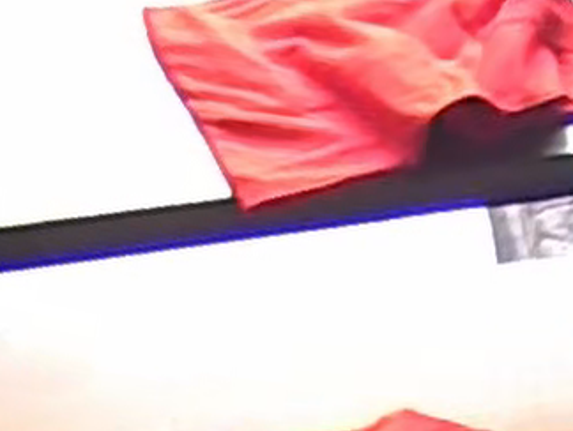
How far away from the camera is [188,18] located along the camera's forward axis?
88.1 cm

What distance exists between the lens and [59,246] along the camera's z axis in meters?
0.78

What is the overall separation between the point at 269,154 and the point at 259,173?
19mm

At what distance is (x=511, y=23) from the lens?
0.78 meters

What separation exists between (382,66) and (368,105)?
2.9 centimetres

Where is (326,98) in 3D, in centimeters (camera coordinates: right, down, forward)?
(2.3, -6.9, 78.1)

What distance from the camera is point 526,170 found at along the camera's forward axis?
29.66 inches

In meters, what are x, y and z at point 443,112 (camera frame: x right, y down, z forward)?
(0.084, -0.056, 0.716)

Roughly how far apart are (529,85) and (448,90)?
51 mm

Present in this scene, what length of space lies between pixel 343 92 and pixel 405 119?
0.188 ft

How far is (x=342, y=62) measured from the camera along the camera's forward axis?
792mm

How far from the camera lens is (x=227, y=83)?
2.651ft

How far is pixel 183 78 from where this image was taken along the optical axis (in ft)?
2.69

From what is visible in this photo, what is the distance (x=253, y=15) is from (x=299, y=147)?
14.2 centimetres

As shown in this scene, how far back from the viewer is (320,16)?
839 mm

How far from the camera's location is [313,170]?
0.73 metres

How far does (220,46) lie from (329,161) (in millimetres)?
145

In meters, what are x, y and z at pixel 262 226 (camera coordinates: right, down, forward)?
(-0.014, 0.006, 0.778)
